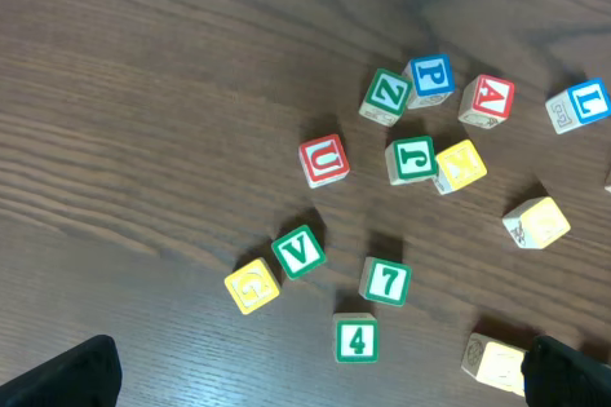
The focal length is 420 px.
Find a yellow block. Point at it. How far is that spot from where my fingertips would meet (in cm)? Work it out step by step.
Where the fingertips would meet: pixel (314, 360), depth ≈ 9.5 cm
Yellow block: pixel (251, 283), depth ≈ 30.0 cm
Forward = object depth - fingertip depth = 30.0 - 9.5 = 20.5 cm
Right of the fingertips ≈ -4.7 cm
Down from the fingertips ≈ 1.7 cm
Total distance = √(forward² + right² + down²) = √(20.5² + (-4.7)² + 1.7²) = 21.1 cm
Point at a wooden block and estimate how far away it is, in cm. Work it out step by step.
Pixel: (580, 106)
Opposite edges: (572, 88), (586, 124)
Apparent size = √((586 - 572)² + (124 - 88)²) = 39 px
Real size ≈ 3.0 cm
Depth = focal length × real size / apparent size = 420 × 3.0 / 39 = 32.3 cm
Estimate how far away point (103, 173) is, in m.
0.330
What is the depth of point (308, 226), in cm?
33.5
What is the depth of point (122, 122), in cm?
33.4
